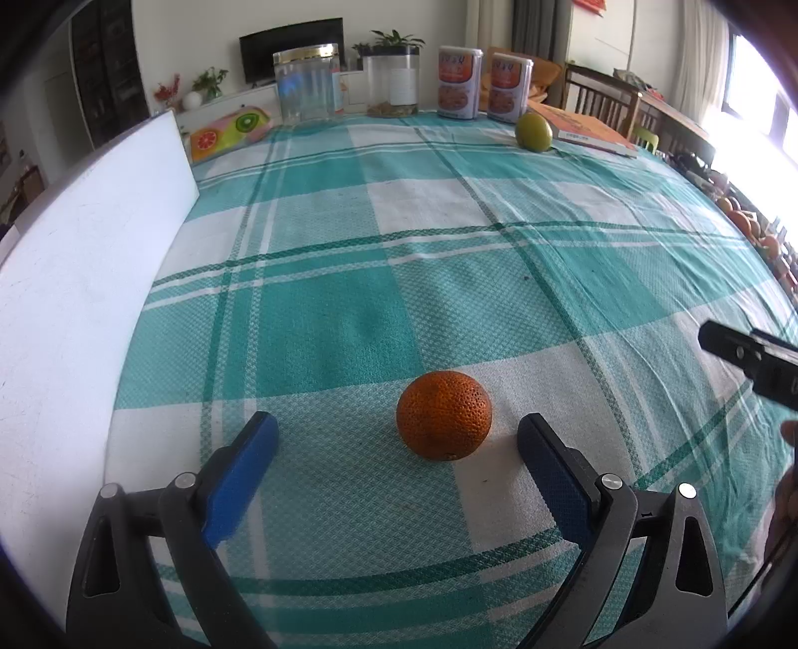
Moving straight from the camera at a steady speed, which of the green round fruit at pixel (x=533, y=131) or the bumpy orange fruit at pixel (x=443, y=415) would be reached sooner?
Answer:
the bumpy orange fruit
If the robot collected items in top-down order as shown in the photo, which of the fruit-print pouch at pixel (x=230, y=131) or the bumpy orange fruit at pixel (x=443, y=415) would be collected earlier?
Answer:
the fruit-print pouch
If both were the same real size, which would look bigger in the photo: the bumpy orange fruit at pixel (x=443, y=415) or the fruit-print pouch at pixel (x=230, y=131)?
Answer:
the bumpy orange fruit
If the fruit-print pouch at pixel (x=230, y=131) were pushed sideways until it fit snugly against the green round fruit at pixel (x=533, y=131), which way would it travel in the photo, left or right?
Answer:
right
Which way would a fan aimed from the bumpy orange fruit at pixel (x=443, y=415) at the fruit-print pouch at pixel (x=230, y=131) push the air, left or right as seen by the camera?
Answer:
left
